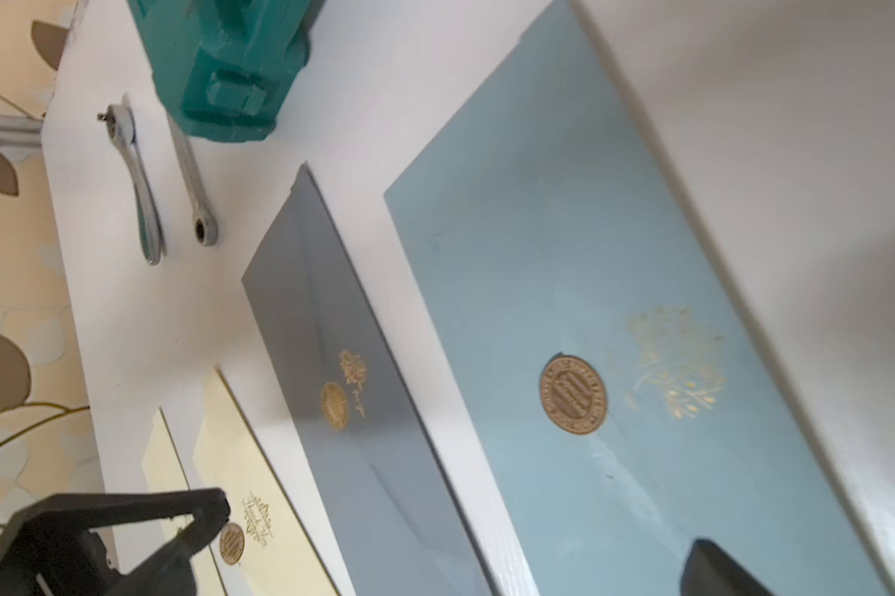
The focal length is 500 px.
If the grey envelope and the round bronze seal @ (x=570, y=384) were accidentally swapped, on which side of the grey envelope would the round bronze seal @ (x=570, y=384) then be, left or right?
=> left
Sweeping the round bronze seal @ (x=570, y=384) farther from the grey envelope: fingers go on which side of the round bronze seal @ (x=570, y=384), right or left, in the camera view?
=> left
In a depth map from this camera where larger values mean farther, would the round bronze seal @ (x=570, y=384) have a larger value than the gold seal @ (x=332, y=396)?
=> no
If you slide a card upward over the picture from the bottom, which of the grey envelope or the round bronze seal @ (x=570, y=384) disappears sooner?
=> the grey envelope
